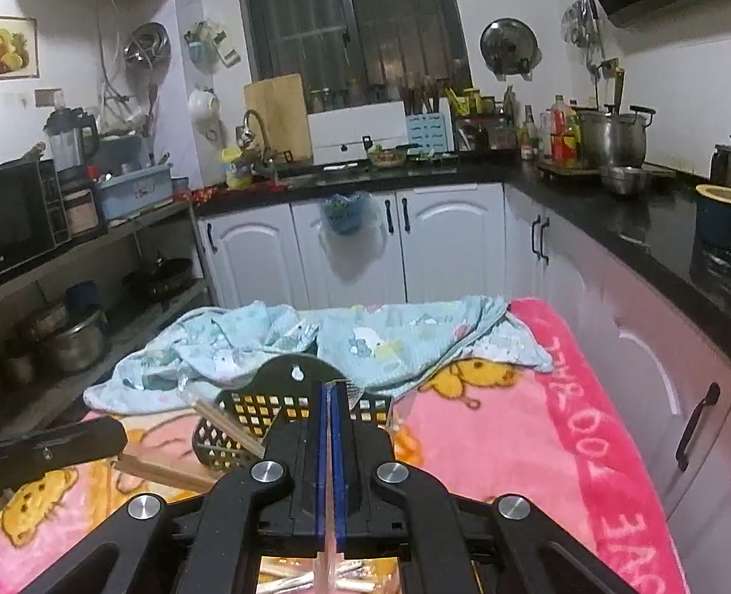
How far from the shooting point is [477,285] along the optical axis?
4.999ft

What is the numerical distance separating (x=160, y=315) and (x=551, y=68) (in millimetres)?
2094

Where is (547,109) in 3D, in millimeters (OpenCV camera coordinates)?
(924, -921, 1638)

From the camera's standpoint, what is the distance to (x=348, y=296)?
5.315ft

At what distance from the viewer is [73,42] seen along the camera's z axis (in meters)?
1.058

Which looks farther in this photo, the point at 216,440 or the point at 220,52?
the point at 220,52

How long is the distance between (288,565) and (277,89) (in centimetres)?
202.2

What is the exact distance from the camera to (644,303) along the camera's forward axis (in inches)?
18.72

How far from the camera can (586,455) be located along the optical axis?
361 mm

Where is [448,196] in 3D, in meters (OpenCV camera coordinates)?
(0.310, -0.369, 1.397)

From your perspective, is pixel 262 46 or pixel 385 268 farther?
pixel 262 46

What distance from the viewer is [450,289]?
1.550 meters

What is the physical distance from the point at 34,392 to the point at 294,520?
122.9 cm

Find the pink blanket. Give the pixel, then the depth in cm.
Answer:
(510,453), 39.6 cm

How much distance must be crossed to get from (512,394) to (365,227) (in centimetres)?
109.0

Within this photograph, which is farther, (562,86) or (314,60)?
(314,60)

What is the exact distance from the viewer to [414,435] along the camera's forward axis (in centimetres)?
45.0

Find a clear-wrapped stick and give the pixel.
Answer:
(329, 549)

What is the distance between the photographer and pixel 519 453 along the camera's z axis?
0.393m
